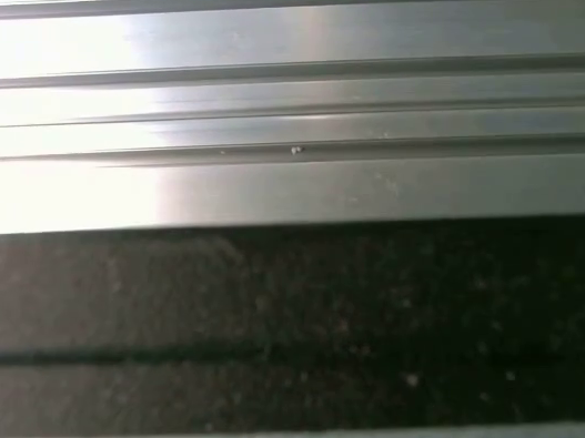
Operator: What's the distance from my viewpoint to the surface at column 419, row 48? (in cm)
Robot: Approximately 20.9 centimetres
Operator: Give the 3D distance separating the surface at column 367, row 53 and the surface at column 429, row 133. (in cm)
Robot: Approximately 4.9 centimetres
Operator: Now find how far the surface at column 219, row 29 is from the surface at column 566, row 148. (in cm)
Robot: Approximately 17.7 centimetres
Operator: What's the distance to the surface at column 566, row 148 from the camera position? (in cm)
Robot: Approximately 20.3 centimetres
Operator: Is the surface at column 367, row 53 less than 10 centimetres from the camera? Reply YES or NO.
Robot: NO
